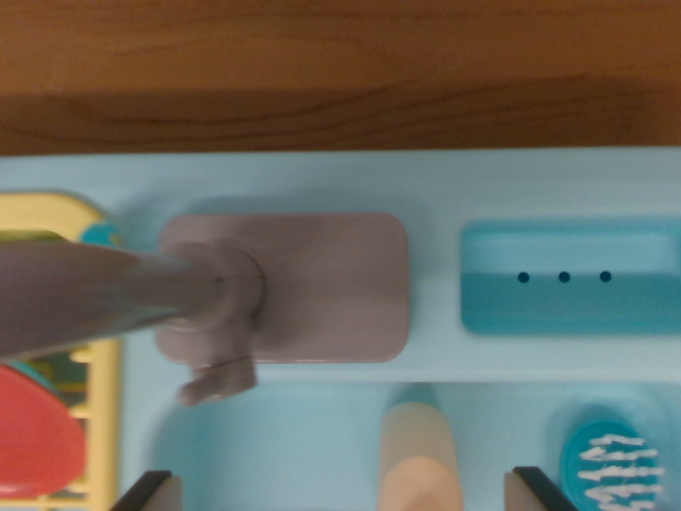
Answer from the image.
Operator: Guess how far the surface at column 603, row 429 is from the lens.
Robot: Measured from the camera, the surface at column 603, row 429 is 10.4 in away.
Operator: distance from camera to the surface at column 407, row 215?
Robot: The depth of the surface at column 407, row 215 is 9.0 in.
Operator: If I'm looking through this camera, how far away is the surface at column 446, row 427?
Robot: The camera's distance to the surface at column 446, row 427 comes out to 9.8 in.
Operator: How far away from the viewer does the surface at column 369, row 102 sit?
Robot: Seen from the camera, the surface at column 369, row 102 lies at a depth of 13.0 in.
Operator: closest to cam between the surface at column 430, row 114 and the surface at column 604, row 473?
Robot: Between the surface at column 430, row 114 and the surface at column 604, row 473, the lens is nearest to the surface at column 604, row 473.
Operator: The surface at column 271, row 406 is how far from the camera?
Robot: The range from the camera to the surface at column 271, row 406 is 11.3 in.
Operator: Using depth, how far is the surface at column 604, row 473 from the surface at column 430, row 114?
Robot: In the real scene, the surface at column 604, row 473 and the surface at column 430, row 114 are separated by 7.2 in, point to point.
